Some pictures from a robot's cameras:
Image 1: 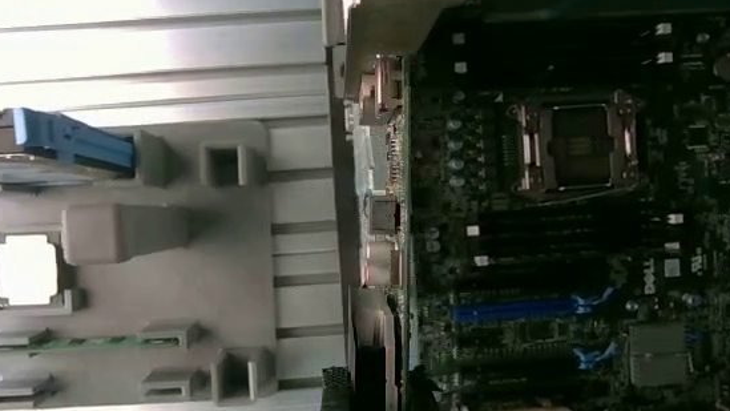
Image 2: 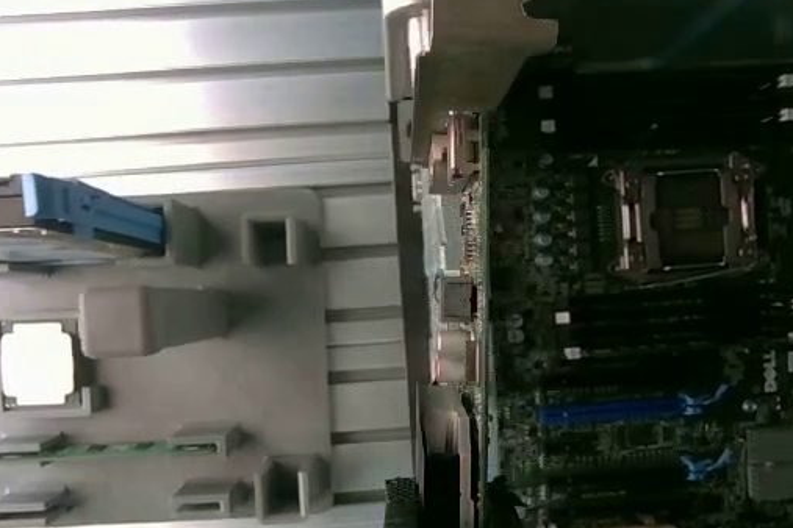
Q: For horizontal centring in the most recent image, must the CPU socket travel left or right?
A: Left.
